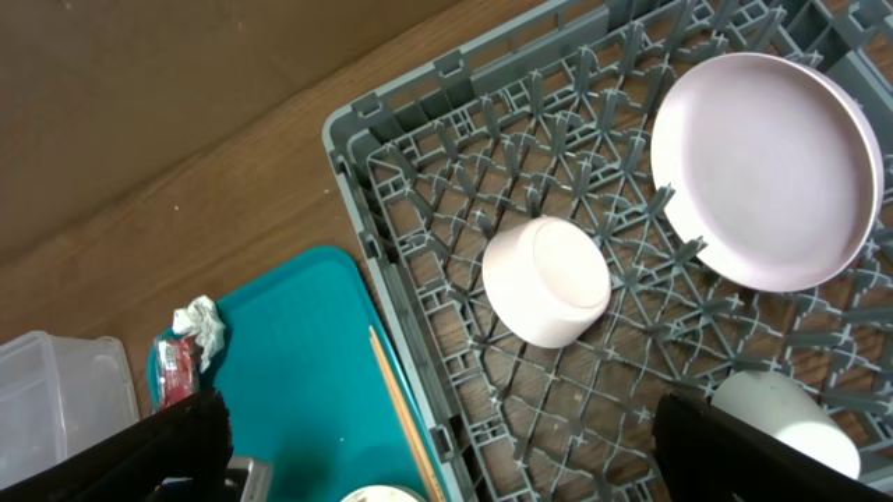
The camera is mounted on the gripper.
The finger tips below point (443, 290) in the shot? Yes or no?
Yes.
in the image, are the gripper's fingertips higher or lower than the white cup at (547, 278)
Lower.
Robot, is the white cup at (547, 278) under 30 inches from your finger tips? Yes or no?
Yes.
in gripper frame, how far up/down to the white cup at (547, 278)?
4.0 inches down.
